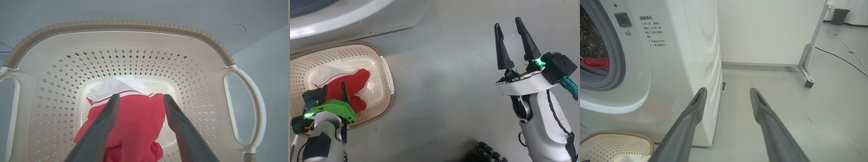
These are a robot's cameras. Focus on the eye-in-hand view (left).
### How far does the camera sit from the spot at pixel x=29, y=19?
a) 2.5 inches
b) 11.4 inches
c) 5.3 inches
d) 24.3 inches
c

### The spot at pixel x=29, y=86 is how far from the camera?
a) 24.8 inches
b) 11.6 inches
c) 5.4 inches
c

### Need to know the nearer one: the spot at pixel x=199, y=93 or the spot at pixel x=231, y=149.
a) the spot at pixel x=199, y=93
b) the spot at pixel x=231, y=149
b

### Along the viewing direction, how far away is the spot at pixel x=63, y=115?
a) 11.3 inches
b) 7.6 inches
b

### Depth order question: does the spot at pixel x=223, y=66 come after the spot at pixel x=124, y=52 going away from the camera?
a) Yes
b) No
b

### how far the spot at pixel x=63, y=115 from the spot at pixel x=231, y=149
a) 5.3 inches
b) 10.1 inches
b

